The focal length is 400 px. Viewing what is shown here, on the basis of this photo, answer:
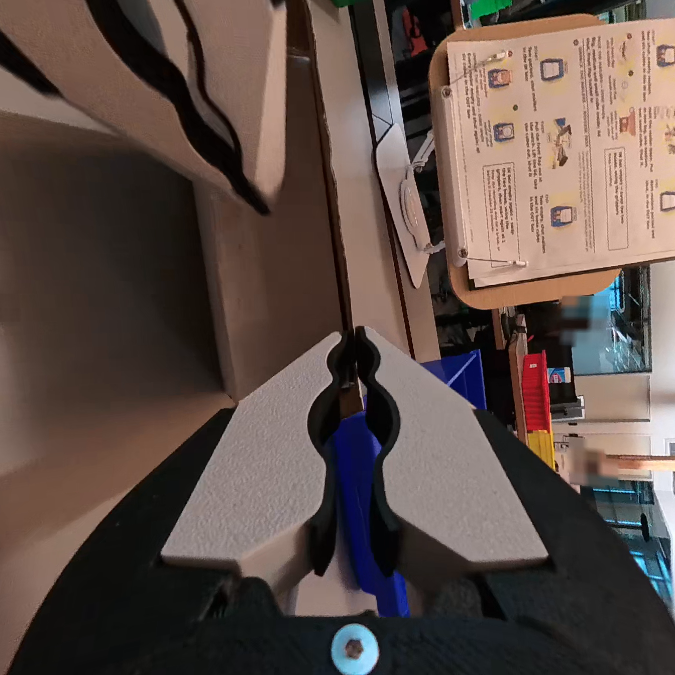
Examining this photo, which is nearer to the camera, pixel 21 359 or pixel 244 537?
pixel 244 537

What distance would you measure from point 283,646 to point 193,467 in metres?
0.04

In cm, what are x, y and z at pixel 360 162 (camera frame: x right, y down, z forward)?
(3.0, -21.5, 52.3)

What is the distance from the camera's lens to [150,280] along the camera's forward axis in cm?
23.4

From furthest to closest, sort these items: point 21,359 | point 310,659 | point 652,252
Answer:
point 652,252
point 21,359
point 310,659

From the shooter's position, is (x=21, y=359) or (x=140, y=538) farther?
(x=21, y=359)

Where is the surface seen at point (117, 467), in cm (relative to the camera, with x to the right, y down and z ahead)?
(-10.9, 6.6, 20.0)

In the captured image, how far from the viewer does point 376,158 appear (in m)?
0.57

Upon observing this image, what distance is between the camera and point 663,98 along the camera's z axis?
0.53 m

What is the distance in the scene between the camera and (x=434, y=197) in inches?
122.62

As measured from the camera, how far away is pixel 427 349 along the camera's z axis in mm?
712

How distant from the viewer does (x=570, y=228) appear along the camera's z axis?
1.756ft

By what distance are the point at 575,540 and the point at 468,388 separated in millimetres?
546

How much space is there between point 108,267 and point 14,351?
6.0cm

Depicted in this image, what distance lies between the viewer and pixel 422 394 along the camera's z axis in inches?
3.86

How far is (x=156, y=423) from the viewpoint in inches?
8.78

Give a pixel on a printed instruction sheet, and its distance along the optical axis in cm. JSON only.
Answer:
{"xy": [602, 137], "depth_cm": 52.8}

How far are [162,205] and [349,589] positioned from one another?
369mm
